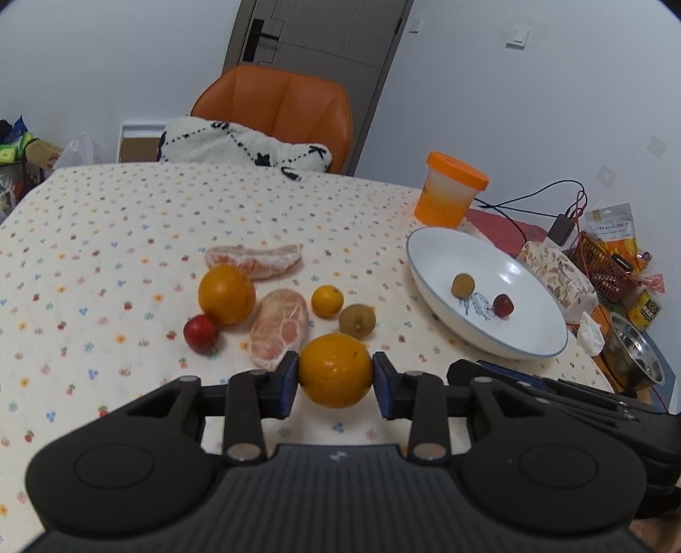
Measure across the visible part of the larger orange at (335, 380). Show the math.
Actual size ≈ 3.4 cm
Opposite edges: (335, 333), (335, 408)
Size in pixels = 408 − 333 = 75 px
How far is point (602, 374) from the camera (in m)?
0.286
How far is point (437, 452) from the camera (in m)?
0.061
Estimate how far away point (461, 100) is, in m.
1.078
